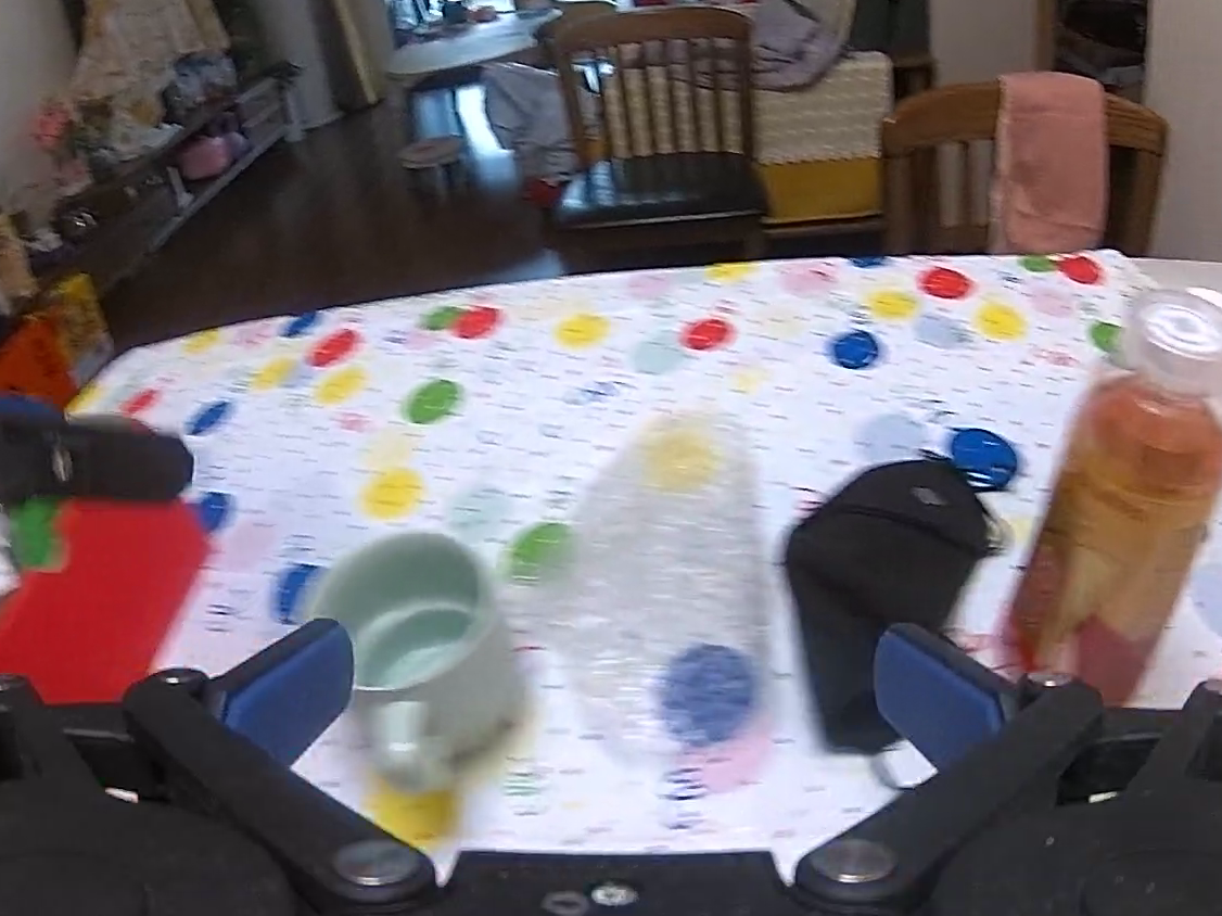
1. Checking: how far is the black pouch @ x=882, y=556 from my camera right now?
Its depth is about 35 centimeters.
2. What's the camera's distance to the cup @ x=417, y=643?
Maybe 36 centimeters.
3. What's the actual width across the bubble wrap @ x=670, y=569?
The bubble wrap @ x=670, y=569: about 11 centimeters.
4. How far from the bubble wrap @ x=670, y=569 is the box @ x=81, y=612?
I get 30 centimeters.
